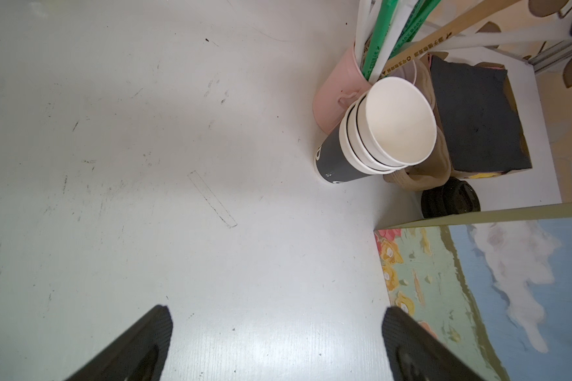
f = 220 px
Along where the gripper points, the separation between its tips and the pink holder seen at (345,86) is 0.246 m.
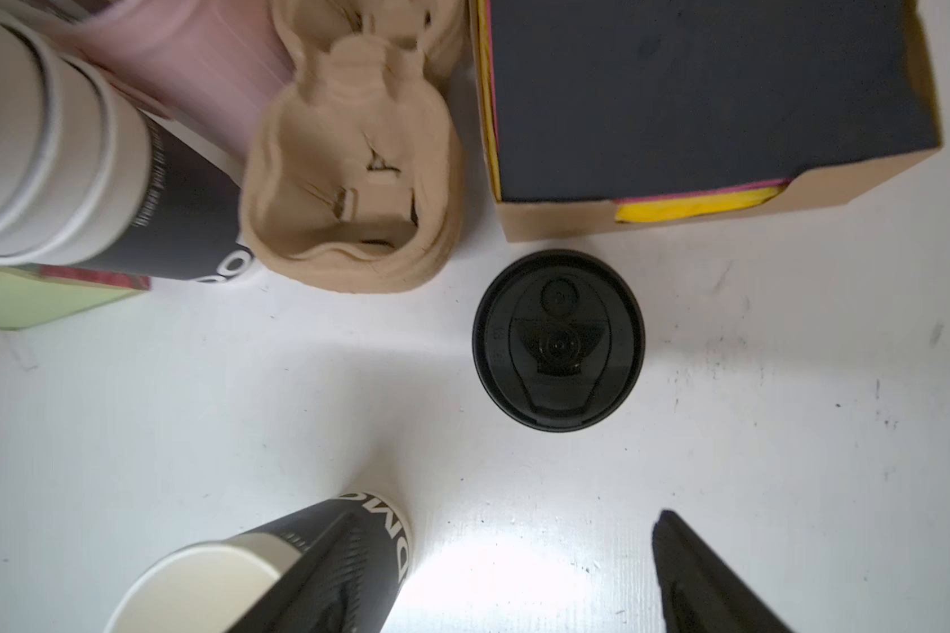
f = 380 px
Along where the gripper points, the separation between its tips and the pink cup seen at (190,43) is 0.148 m.
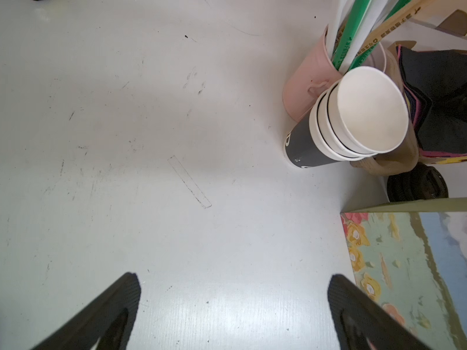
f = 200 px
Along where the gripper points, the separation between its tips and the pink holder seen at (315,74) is 0.226 m.
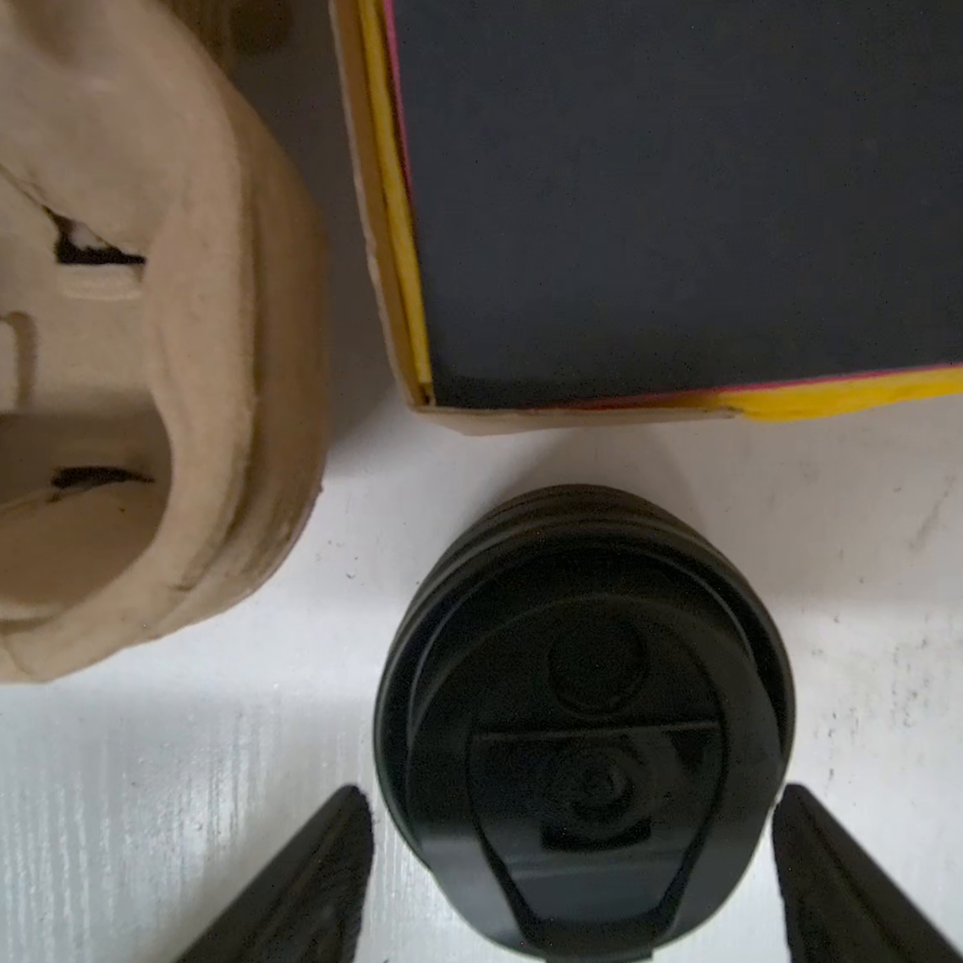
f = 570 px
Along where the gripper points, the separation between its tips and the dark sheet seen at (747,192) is 0.059 m.
